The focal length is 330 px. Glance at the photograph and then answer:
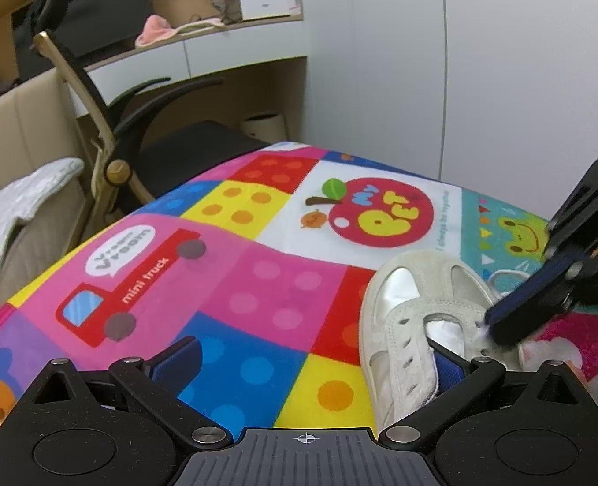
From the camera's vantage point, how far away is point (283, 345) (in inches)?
9.21

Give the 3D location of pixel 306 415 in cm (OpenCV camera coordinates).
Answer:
(0.5, 10.9, 18.7)

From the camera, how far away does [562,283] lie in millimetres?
102

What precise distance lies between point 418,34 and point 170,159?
2.474 ft

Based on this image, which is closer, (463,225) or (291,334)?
(291,334)

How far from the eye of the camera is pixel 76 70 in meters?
0.49

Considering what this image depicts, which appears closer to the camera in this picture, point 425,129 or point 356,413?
point 356,413

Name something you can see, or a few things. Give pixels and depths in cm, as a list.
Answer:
- colourful play mat [260, 277]: 29.0 cm
- black office chair [163, 144]: 102.2 cm

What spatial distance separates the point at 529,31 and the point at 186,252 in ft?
2.02

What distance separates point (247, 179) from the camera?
42.3 centimetres

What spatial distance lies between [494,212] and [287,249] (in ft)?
0.82

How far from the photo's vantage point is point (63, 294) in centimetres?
25.5

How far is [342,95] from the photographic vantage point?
1.08 metres

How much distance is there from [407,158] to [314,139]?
0.70 m

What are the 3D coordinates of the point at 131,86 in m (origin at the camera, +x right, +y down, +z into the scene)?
(-0.623, -0.596, 1.019)

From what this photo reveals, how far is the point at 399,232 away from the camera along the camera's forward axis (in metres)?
0.33

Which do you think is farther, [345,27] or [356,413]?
[345,27]

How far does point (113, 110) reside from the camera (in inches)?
37.75
